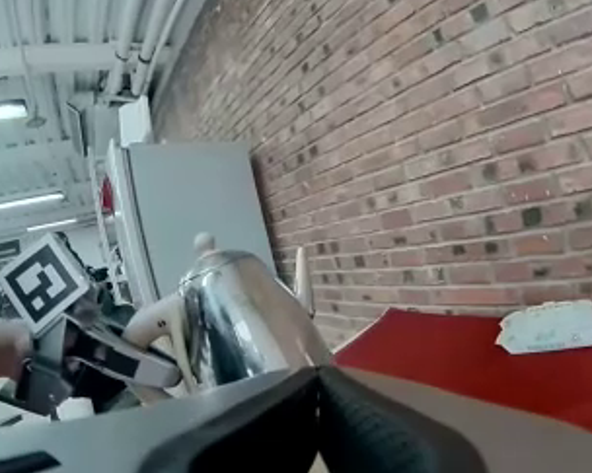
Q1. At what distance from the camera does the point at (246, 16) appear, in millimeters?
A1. Roughly 1179 mm from the viewpoint.

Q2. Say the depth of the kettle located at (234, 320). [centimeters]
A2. The kettle located at (234, 320) sits about 25.9 cm away.

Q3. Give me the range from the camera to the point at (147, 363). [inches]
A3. Close to 10.3 in.

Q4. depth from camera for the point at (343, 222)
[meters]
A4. 0.981 m or so.

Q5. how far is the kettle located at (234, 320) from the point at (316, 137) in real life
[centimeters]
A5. approx 85.8 cm

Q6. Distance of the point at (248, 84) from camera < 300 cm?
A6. yes

